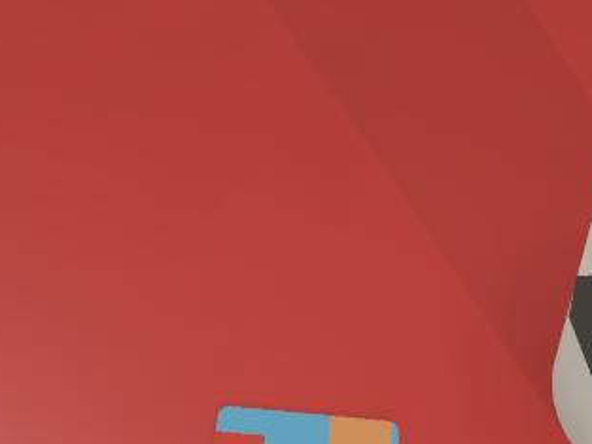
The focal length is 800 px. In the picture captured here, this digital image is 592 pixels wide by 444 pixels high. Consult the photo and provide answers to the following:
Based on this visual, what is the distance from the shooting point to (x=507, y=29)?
30.9 centimetres

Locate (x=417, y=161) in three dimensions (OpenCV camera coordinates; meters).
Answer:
(0.042, -0.021, 0.282)

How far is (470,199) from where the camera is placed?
0.273 m

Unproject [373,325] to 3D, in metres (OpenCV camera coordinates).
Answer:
(0.024, 0.033, 0.253)

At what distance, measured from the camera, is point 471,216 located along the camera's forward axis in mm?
270

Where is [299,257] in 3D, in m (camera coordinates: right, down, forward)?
(0.001, 0.012, 0.266)

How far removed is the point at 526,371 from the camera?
24.3cm

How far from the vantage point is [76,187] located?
0.931ft

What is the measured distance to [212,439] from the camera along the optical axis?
0.238 meters

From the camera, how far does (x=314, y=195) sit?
0.910 feet

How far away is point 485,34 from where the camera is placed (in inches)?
12.12

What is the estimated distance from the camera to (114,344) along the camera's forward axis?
254 mm
